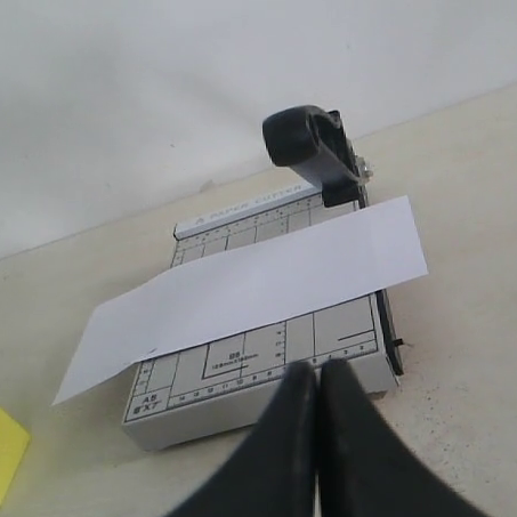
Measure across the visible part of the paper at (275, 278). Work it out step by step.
Real size ≈ 27.9 cm
Opposite edges: (78, 348), (415, 230)
Size in the image = √((415 − 78)² + (348 − 230)²) = 357 px
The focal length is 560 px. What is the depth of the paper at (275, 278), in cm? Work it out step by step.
Distance from the camera = focal length × real size / size in the image = 560 × 27.9 / 357 = 43.8 cm
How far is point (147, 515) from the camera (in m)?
0.347
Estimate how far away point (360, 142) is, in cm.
62.8
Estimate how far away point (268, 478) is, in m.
0.074
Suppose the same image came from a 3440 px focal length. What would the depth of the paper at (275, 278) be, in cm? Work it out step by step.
Distance from the camera = focal length × real size / size in the image = 3440 × 27.9 / 357 = 268.8 cm
